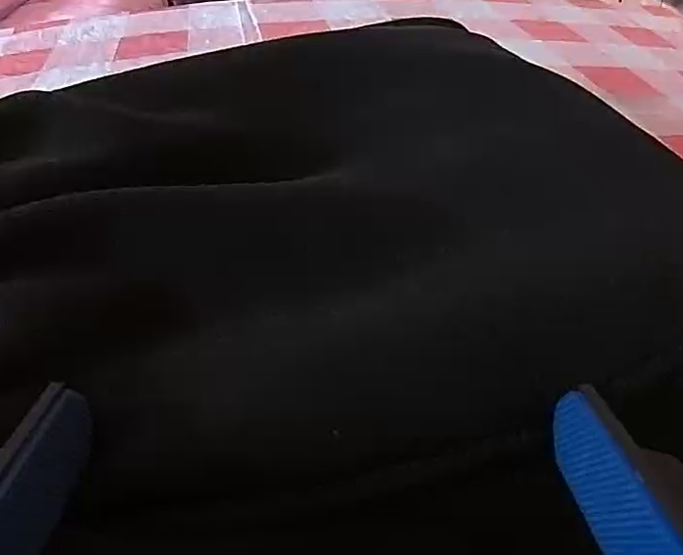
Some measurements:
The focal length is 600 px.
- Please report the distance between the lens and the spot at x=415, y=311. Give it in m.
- 0.138 m
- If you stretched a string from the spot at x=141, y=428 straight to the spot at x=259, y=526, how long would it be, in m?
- 0.030 m
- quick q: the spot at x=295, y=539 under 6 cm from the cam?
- nope
